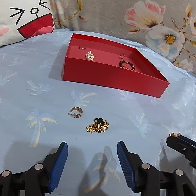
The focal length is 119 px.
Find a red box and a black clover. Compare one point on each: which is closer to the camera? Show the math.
Red box: pixel (110, 78), depth ≈ 22.1 cm
Black clover: pixel (98, 125), depth ≈ 16.4 cm
Depths: 16.4 < 22.1
Closer: black clover
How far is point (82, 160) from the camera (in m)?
0.13
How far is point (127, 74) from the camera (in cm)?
21.6
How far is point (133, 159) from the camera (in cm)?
8.5
